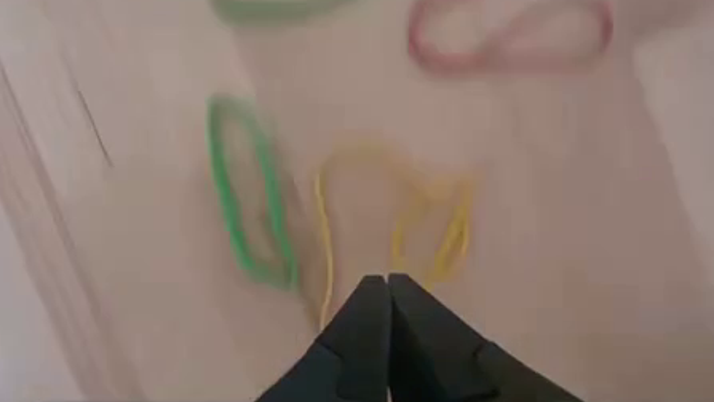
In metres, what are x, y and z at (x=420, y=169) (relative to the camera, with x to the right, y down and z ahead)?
(0.024, -0.012, 0.203)

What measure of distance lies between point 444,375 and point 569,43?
0.173 metres

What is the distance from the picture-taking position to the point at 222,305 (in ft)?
0.675

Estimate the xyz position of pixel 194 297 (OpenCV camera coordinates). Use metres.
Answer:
(-0.066, 0.039, 0.206)

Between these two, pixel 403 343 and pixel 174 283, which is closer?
pixel 403 343

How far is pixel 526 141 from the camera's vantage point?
20.4cm

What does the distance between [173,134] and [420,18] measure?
4.18 inches

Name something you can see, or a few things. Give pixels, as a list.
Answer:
- green band [248, 187]

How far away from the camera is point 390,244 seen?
204mm

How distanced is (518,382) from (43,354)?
21.2 centimetres

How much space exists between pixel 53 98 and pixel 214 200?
0.076 metres

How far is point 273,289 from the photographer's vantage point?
0.206m

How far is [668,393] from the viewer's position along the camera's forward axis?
0.210m

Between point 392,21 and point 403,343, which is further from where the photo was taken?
point 392,21

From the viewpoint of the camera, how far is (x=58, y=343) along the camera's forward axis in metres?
0.206

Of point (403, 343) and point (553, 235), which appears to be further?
point (553, 235)

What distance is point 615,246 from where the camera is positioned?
207 mm

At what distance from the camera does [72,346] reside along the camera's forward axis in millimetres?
206
